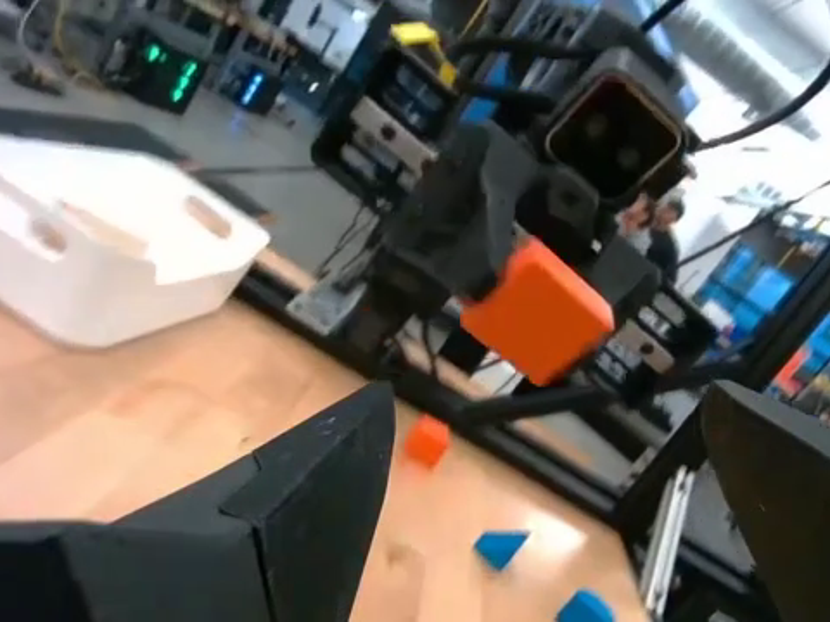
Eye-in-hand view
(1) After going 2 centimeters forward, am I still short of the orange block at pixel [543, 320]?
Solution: Yes
